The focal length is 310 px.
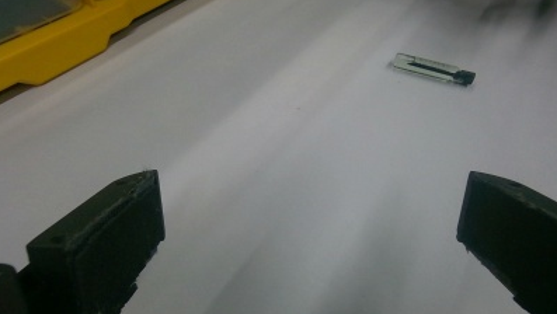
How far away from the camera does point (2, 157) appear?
0.167 m

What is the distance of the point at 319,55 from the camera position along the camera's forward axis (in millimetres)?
222

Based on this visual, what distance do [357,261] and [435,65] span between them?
5.83 inches

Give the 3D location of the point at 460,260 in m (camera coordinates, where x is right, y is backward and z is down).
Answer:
(0.081, -0.133, 0.046)

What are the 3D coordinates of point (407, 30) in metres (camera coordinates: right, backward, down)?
(0.103, -0.242, -0.102)

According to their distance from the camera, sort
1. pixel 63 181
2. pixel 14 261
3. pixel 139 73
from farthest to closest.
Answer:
pixel 139 73
pixel 63 181
pixel 14 261

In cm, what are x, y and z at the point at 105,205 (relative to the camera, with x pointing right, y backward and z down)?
(-4.0, -7.1, 1.1)

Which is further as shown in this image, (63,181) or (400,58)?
(400,58)

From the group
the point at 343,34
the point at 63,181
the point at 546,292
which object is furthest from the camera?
the point at 343,34

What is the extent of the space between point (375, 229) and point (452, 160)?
6.4 centimetres

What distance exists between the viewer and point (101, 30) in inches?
8.48

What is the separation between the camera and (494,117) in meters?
0.185

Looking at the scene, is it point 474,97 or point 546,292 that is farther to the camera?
point 474,97

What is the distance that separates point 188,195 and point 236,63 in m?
0.107

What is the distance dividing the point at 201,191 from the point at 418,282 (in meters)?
0.108

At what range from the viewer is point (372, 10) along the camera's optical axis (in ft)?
0.854

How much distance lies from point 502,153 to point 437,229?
0.068 metres

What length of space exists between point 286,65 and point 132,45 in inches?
4.58

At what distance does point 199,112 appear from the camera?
18.7 cm

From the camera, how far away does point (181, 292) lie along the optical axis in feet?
0.412

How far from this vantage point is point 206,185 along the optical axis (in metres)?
0.156

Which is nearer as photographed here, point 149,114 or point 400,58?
point 149,114

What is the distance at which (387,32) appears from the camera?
24.0 centimetres
